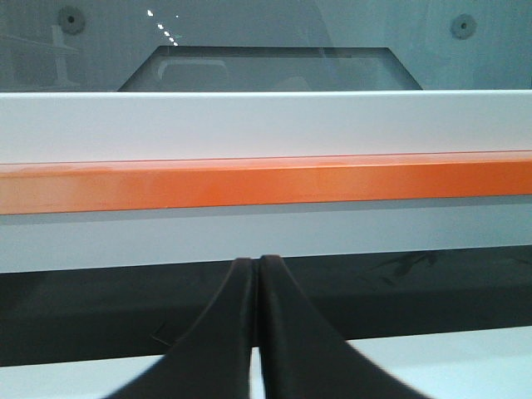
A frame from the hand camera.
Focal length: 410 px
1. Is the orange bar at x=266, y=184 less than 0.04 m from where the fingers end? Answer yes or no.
No
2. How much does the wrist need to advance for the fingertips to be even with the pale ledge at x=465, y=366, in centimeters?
8.4 cm
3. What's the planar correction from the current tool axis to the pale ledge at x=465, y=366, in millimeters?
Right: 126 mm / down: 121 mm
